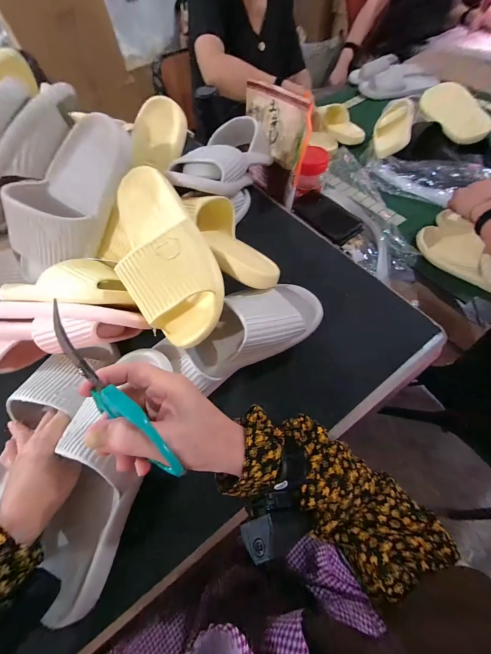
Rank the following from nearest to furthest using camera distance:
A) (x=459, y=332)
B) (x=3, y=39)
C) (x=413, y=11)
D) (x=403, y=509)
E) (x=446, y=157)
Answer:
(x=403, y=509) → (x=459, y=332) → (x=446, y=157) → (x=413, y=11) → (x=3, y=39)

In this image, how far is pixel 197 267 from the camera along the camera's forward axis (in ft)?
0.92

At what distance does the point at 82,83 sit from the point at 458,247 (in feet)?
6.47

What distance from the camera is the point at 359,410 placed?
0.33 m

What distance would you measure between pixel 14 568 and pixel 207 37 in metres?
1.20

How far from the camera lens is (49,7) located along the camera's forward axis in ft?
3.67

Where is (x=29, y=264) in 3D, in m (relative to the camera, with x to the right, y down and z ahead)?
(-0.337, -0.097, 0.383)

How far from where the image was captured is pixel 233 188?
16.18 inches

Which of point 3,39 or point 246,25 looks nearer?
point 246,25

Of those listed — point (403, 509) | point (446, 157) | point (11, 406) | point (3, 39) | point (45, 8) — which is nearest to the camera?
point (403, 509)

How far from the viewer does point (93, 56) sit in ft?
4.22

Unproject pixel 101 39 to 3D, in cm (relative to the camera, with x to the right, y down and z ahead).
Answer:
(-74.4, -148.8, 127.3)

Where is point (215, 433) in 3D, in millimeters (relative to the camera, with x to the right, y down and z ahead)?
(-23, 82, 188)

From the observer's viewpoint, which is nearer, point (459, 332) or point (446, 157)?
point (459, 332)

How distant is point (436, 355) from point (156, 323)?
1.333 ft

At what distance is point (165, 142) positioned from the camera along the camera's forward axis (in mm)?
425

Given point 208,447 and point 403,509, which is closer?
point 208,447

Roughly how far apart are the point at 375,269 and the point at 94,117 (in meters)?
0.58

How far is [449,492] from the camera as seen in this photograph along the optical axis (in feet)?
3.07

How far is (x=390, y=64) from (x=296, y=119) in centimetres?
93.4

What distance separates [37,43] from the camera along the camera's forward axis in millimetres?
1187

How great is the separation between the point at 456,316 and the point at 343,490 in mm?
451

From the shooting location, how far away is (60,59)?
4.112ft
